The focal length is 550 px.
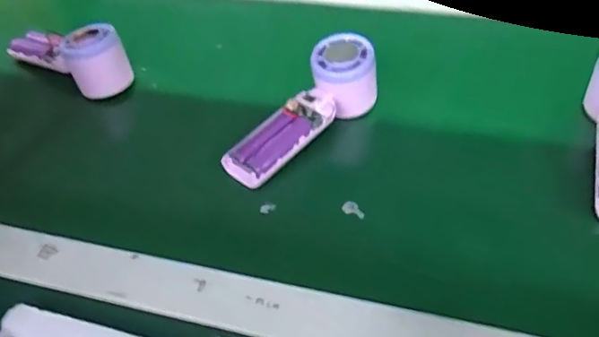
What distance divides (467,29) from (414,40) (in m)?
0.062

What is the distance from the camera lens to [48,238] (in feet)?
1.356

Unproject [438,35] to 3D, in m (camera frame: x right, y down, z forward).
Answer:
(0.167, -0.160, 0.657)

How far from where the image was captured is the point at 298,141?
0.457 metres

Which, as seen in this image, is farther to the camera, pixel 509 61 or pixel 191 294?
pixel 509 61

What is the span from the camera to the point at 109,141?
22.25 inches

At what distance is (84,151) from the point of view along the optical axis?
55.3cm

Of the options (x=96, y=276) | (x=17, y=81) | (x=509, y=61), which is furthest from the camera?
(x=509, y=61)

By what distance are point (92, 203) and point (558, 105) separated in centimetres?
51.9

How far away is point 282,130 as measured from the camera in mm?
460

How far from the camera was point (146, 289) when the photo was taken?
0.385 meters

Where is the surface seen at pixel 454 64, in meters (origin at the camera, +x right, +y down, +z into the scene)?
(0.186, -0.126, 0.659)

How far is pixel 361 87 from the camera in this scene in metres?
0.488

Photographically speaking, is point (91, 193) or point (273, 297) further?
point (91, 193)

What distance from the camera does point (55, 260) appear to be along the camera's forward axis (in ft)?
1.322

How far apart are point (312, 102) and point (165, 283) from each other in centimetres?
19.5

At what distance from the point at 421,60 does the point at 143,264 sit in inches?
16.82

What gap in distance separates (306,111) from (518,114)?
0.307 metres

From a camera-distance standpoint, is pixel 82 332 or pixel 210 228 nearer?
pixel 82 332

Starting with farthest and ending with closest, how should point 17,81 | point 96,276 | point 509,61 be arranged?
point 509,61 → point 17,81 → point 96,276

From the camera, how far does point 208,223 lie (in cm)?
54.8

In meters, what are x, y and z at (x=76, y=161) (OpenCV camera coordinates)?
(-0.221, -0.007, 0.545)

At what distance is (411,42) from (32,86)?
0.431 metres
